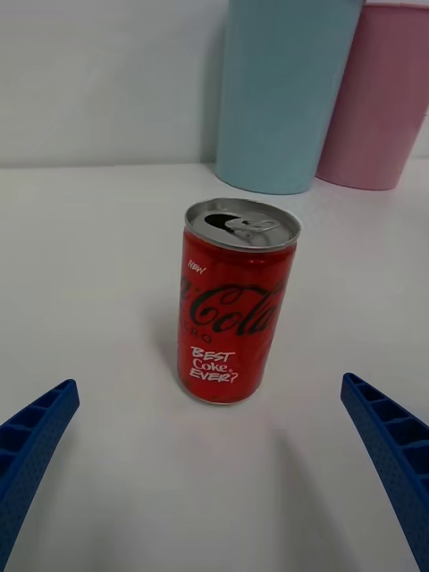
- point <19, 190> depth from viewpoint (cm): 43.2
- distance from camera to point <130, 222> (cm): 37.9
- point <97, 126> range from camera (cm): 50.0
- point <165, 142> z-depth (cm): 54.3
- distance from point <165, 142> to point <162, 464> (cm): 49.5
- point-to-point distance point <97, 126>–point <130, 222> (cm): 21.5
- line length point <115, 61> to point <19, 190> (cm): 21.5
